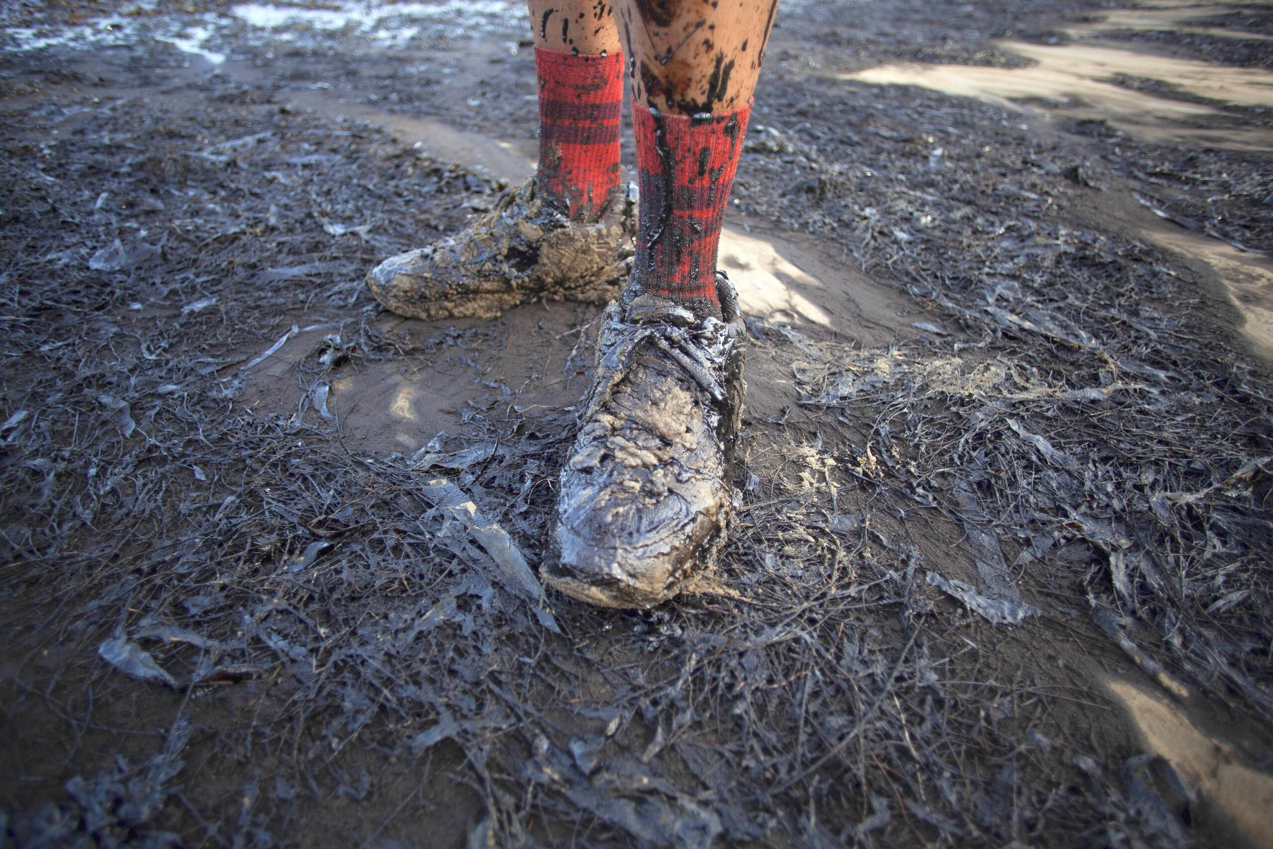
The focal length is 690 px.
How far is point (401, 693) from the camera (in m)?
0.402
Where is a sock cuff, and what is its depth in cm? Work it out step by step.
Position in the image: (580, 76)
Edge pixels: (536, 73), (623, 80)
Span in the image = sqrt((623 - 536)**2 + (80 - 73)**2) = 87 px
Actual span ~ 8.2 cm
Distance = focal length * actual span / span in the image = 690 * 8.2 / 87 = 65.0 cm
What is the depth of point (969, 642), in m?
0.438
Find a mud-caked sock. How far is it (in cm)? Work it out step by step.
Position in the image: (682, 201)
Edge pixels: (675, 301), (692, 115)
Span in the image = sqrt((692 - 675)**2 + (301 - 115)**2) = 187 px
Actual span ~ 13.6 cm
Distance = focal length * actual span / span in the image = 690 * 13.6 / 187 = 50.2 cm
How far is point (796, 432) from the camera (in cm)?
58.8
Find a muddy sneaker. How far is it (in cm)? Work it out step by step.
Position in the image: (651, 454)
Edge pixels: (610, 605), (719, 274)
Span in the image = sqrt((719 - 610)**2 + (605 - 274)**2) = 348 px
Actual span ~ 23.5 cm
Distance = focal length * actual span / span in the image = 690 * 23.5 / 348 = 46.6 cm
